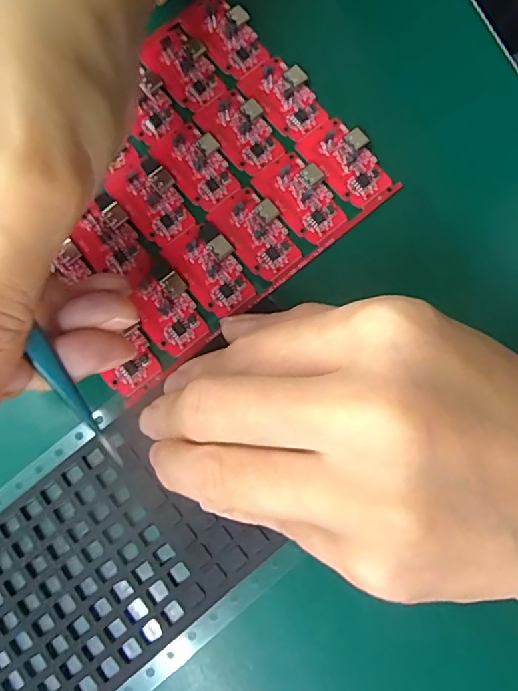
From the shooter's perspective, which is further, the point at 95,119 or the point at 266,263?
the point at 266,263

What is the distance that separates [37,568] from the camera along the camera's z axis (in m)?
0.173

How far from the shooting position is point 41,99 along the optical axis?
11.2 cm

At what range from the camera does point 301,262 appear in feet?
0.623

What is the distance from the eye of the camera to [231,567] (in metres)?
0.171

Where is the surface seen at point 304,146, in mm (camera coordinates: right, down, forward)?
(18, -78, 198)

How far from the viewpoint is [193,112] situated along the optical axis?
0.665 ft

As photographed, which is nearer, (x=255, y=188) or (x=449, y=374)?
(x=449, y=374)

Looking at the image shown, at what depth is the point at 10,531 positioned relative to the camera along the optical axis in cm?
17.5

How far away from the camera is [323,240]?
19.2 cm

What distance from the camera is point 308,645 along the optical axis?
0.168 metres

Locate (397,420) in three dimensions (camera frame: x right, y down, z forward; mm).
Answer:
(28, 15, 103)

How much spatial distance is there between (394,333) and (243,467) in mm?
48

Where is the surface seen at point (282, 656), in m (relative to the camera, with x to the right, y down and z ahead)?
(0.008, 0.102, 0.167)

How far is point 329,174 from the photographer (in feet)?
0.641

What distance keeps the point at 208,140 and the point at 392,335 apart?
0.410 feet

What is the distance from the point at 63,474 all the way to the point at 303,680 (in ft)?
0.346

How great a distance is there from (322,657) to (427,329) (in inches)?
4.71

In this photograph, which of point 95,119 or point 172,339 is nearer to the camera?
point 95,119

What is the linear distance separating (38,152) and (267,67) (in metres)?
0.128

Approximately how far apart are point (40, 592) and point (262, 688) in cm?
8.0
